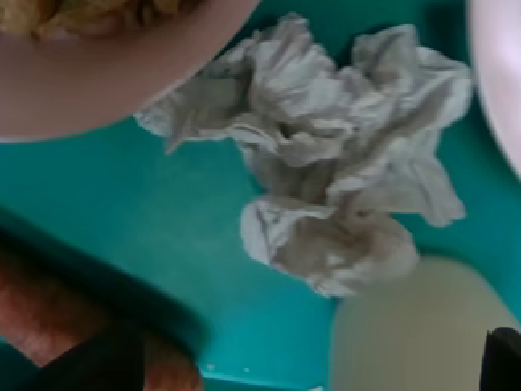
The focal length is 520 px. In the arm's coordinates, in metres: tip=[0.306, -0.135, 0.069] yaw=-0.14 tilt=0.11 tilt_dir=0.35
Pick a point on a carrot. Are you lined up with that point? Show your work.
Carrot: at (26, 304)
Where the gripper would land: (297, 235)
Offset right in the picture ~ -0.079 m
Offset up in the picture ~ -0.031 m
Picture right, in the arm's axes = (cos(yaw), sin(yaw)) = (cos(-0.14), sin(-0.14)) = (0.990, -0.140)
Picture up, in the arm's axes = (-sin(yaw), cos(yaw)) = (0.140, 0.990)
Move = offset right * picture right + offset up * picture up = -0.079 * (0.990, -0.140) + (-0.031) * (0.140, 0.990) = (-0.083, -0.020) m
Goal = tip + move = (0.306, -0.135) + (-0.083, -0.020) = (0.223, -0.155) m
Length of the move = sqrt((-0.083)**2 + (-0.020)**2) = 0.085 m
Lined up (within 0.02 m)? 0.085 >= 0.02, so no
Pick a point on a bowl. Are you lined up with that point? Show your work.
Bowl: at (32, 90)
Where the gripper would land: (297, 235)
Offset right in the picture ~ -0.056 m
Offset up in the picture ~ 0.039 m
Picture right, in the arm's axes = (cos(yaw), sin(yaw)) = (cos(-0.14), sin(-0.14)) = (0.990, -0.140)
Picture up, in the arm's axes = (-sin(yaw), cos(yaw)) = (0.140, 0.990)
Move = offset right * picture right + offset up * picture up = -0.056 * (0.990, -0.140) + 0.039 * (0.140, 0.990) = (-0.050, 0.046) m
Goal = tip + move = (0.306, -0.135) + (-0.050, 0.046) = (0.256, -0.089) m
Length of the move = sqrt((-0.050)**2 + 0.046**2) = 0.068 m
Lined up (within 0.02 m)? 0.068 >= 0.02, so no
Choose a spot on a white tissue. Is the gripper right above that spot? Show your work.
White tissue: at (333, 127)
Where the gripper would land: (297, 235)
Offset right in the picture ~ 0.010 m
Offset up in the picture ~ 0.026 m
Picture right, in the arm's axes = (cos(yaw), sin(yaw)) = (cos(-0.14), sin(-0.14)) = (0.990, -0.140)
Picture up, in the arm's axes = (-sin(yaw), cos(yaw)) = (0.140, 0.990)
Move = offset right * picture right + offset up * picture up = 0.010 * (0.990, -0.140) + 0.026 * (0.140, 0.990) = (0.014, 0.024) m
Goal = tip + move = (0.306, -0.135) + (0.014, 0.024) = (0.320, -0.111) m
Length of the move = sqrt(0.014**2 + 0.024**2) = 0.028 m
Lined up (within 0.02 m)? 0.028 >= 0.02, so no
